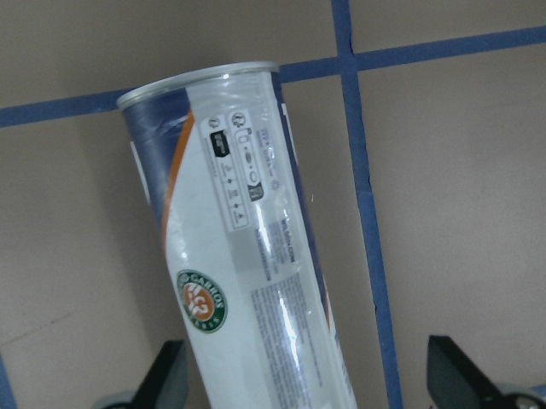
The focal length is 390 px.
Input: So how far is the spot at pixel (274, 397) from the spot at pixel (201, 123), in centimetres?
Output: 11.3 cm
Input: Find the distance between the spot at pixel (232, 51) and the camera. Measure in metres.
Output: 0.203 m
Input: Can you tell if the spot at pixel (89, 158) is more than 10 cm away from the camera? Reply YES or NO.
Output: YES
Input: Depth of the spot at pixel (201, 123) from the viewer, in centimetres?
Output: 14.3 cm
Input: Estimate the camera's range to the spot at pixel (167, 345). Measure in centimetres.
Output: 13.9 cm
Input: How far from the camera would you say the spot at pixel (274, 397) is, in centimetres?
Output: 16.1 cm
